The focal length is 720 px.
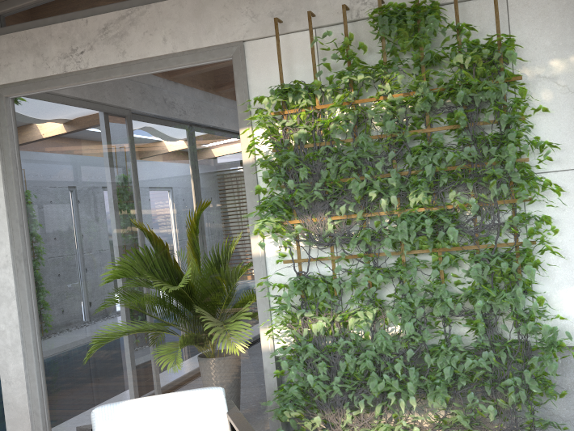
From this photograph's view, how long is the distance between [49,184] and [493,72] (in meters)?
2.92

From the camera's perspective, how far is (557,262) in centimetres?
383

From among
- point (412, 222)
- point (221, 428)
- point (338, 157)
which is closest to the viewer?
point (221, 428)

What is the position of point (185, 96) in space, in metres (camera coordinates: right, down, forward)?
(-0.63, -0.74, 4.49)

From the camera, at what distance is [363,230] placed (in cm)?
392

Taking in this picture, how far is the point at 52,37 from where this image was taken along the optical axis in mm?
4709

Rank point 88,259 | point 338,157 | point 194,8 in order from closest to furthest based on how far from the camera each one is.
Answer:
point 338,157
point 194,8
point 88,259

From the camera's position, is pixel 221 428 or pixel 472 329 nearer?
pixel 221 428

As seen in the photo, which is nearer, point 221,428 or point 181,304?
point 221,428

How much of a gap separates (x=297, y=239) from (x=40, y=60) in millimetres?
2129

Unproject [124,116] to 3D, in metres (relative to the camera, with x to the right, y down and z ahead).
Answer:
(-1.04, -0.63, 4.63)

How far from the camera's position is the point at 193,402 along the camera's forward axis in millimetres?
3543

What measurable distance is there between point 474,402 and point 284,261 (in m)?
1.30

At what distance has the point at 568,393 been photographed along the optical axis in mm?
3700

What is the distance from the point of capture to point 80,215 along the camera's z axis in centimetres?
476

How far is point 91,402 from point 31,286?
2.92 ft

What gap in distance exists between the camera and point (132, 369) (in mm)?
4679

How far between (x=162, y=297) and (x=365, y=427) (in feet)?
4.99

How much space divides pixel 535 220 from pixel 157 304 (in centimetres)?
236

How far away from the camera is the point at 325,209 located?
4.06 meters

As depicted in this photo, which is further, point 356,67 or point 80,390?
point 80,390

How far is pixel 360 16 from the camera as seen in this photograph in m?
4.08

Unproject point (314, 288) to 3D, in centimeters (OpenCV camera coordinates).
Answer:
(16, 42, 409)
